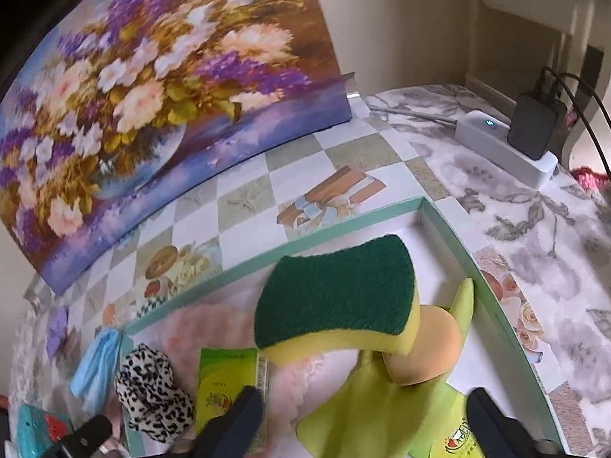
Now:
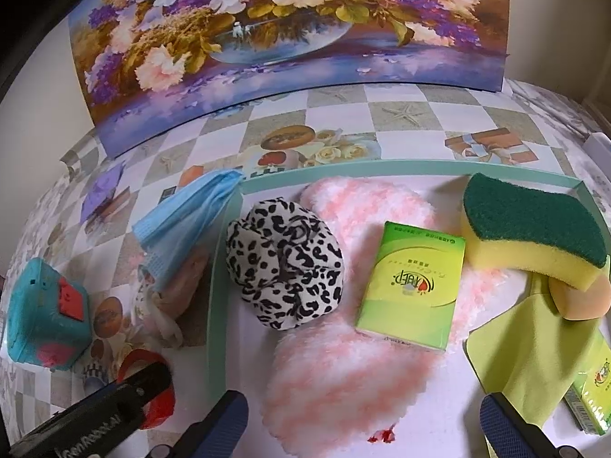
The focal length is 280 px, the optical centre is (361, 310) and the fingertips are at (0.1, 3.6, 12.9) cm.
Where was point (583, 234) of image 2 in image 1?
[373, 298]
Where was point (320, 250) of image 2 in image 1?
[161, 389]
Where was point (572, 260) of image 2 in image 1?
[365, 334]
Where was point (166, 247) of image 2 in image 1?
[93, 395]
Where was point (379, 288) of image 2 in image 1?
[200, 411]
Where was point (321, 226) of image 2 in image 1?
[159, 369]
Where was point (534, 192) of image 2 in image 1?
[336, 256]
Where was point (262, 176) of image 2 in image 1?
[144, 314]
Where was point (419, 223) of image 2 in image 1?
[236, 334]
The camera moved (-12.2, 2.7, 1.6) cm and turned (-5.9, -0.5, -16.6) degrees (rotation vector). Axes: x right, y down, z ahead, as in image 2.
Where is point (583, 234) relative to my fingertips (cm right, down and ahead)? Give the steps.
In image 1: (373, 298)
Lens distortion: too large to triangulate
Depth by eye ≈ 12.7 cm
Right of the camera ≈ 13.6 cm
Down from the camera ≈ -4.7 cm
From the fingertips = (right, down, depth) − fingertips = (13.6, -4.7, 12.7) − (0.1, 3.6, 12.9) = (13.5, -8.3, -0.2) cm
Between the fingers? no
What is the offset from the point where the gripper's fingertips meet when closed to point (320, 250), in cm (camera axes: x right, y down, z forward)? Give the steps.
In image 1: (161, 389)
Lens distortion: too large to triangulate
Depth by eye ≈ 13.7 cm
Right of the camera = (x − centre x) × depth / focal length = (320 − 361) × 13.7 / 280 = -2.0 cm
Down from the camera = (y − centre y) × depth / focal length = (250 − 310) × 13.7 / 280 = -2.9 cm
From the fingertips = (right, down, depth) − fingertips = (-2.0, -2.9, 13.7) − (0.1, 3.6, 12.9) = (-2.1, -6.5, 0.8) cm
Between the fingers? no
